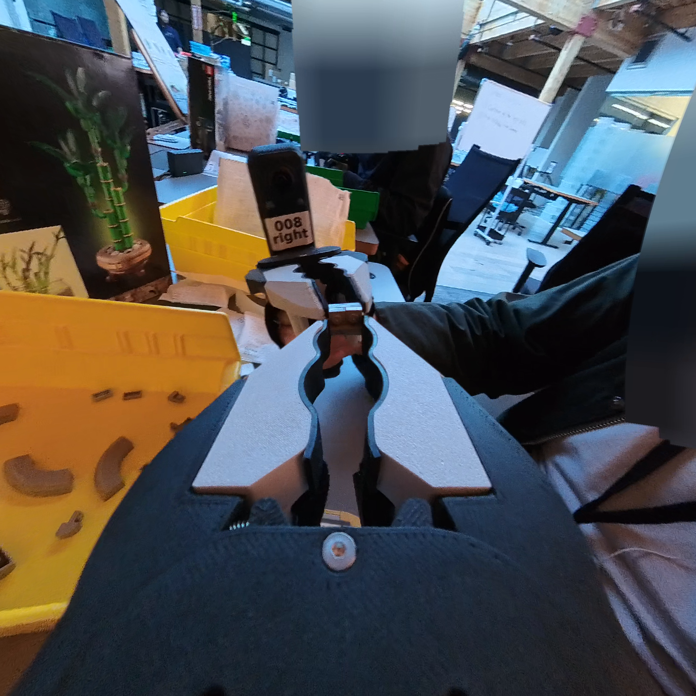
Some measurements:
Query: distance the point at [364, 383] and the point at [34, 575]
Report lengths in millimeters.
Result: 321 mm
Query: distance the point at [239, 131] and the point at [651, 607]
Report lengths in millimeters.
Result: 1686 mm
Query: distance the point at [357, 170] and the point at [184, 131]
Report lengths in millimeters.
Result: 869 mm
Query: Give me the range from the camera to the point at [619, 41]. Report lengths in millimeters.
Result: 4497 mm
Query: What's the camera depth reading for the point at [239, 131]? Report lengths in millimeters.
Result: 1251 mm
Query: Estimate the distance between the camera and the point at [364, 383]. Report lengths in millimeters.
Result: 396 mm
